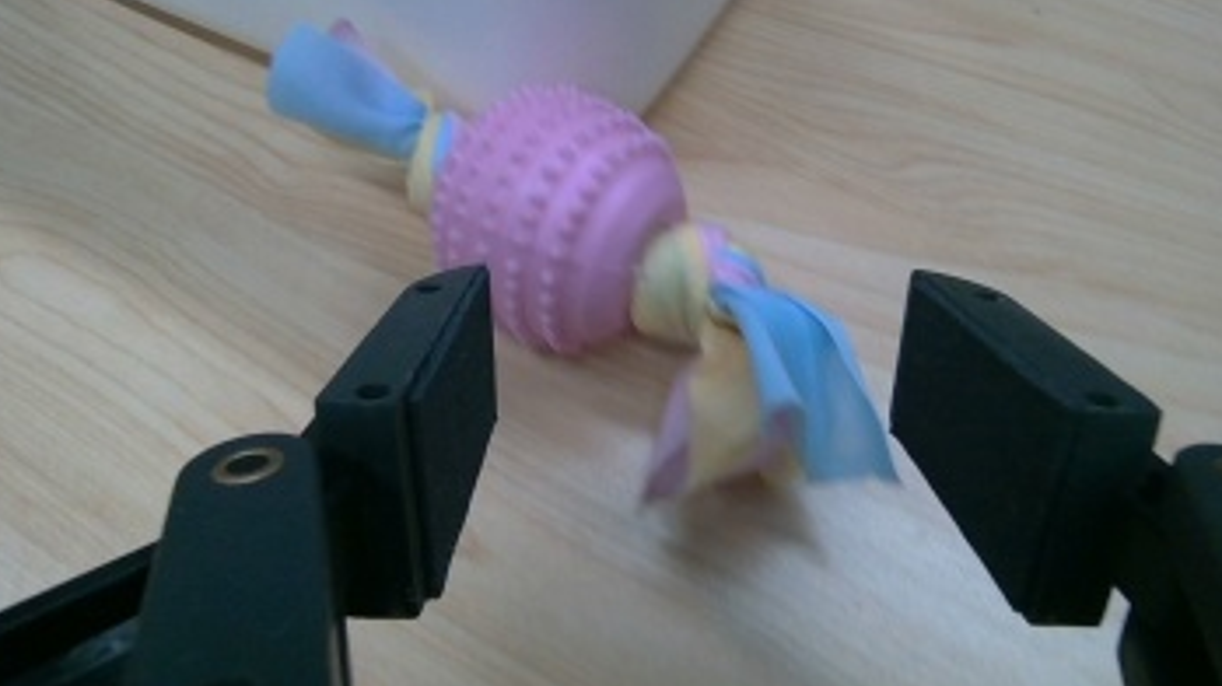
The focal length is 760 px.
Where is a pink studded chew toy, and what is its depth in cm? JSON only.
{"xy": [544, 183], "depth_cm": 14.4}
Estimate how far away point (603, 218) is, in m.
0.146
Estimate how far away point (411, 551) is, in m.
0.074
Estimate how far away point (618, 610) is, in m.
0.154
